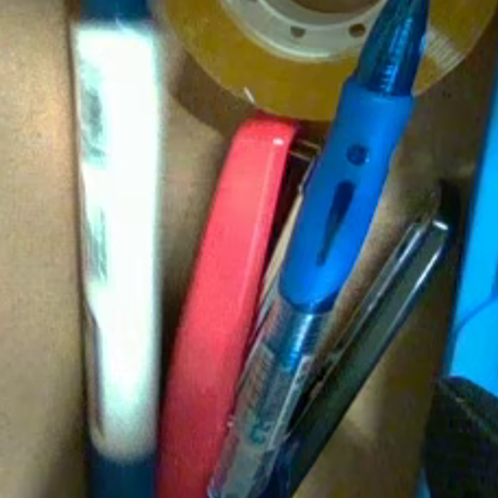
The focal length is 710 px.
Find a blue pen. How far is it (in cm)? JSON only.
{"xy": [376, 95], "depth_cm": 10.7}
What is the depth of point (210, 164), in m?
0.15
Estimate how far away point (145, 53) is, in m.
0.13
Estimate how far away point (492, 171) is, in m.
0.11
